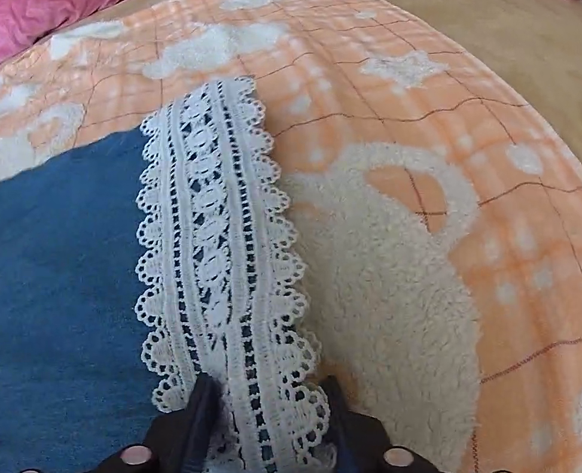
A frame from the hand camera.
what depth is the pants at (x=19, y=299) at
(Unit: inches) Roughly is fine. Answer in JSON.
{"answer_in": 6}
Is the camera closer to the surface at (x=87, y=239) than to the surface at (x=508, y=449)? Answer in JSON.
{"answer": false}
The surface at (x=174, y=127) vs the surface at (x=488, y=433), which is nearer the lens? Answer in JSON.
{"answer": "surface at (x=488, y=433)"}
What depth would a depth sensor at the camera report for the surface at (x=551, y=263), in inches? Roughly is fine. Answer in JSON.
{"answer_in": 5}
